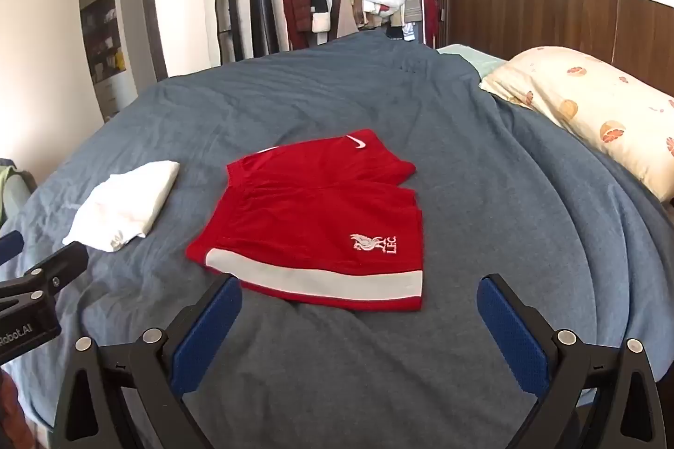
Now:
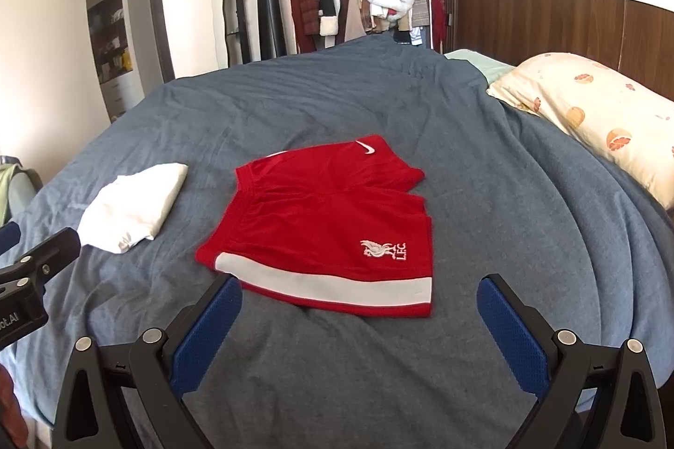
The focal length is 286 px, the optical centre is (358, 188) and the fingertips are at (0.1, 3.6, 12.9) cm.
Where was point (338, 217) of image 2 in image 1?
[329, 211]
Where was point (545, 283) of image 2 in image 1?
[537, 275]
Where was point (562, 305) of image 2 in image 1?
[555, 298]
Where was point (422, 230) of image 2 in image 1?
[413, 223]
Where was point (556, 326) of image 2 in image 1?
[553, 324]
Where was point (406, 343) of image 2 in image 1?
[396, 337]
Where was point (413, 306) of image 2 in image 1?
[404, 300]
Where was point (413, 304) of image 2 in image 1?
[404, 298]
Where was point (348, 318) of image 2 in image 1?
[339, 313]
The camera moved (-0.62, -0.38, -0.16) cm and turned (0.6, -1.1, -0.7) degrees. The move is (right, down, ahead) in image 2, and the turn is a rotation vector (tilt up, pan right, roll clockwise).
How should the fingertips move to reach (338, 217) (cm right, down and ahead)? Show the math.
In image 1: (329, 211)
Lens distortion: small
Corrected for the turn = (329, 211) rotated by (-0.6, 1.1, 0.7) degrees = (334, 214)
Parallax in x = 334 - 338 = -4 px, too small to triangulate
Depth by eye ≈ 37.3 cm
Right of the camera = (x - centre x) × depth / focal length = (338 - 358) × 37.3 / 286 = -2.6 cm
Down from the camera = (y - centre y) × depth / focal length = (217 - 188) × 37.3 / 286 = 3.8 cm
Offset = (right, down, depth) - fingertips = (-2.6, 3.8, 37.3) - (0.1, 3.6, 12.9) = (-2.7, 0.2, 24.4) cm
Between the fingers? no
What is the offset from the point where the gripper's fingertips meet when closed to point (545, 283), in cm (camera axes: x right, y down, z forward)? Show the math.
In image 1: (537, 275)
Lens distortion: too large to triangulate
Depth by eye ≈ 24.6 cm
Right of the camera ≈ 20.0 cm
Down from the camera ≈ 10.1 cm
Offset = (right, down, depth) - fingertips = (20.0, 10.1, 24.6) - (0.1, 3.6, 12.9) = (19.9, 6.5, 11.7) cm
Between the fingers? no
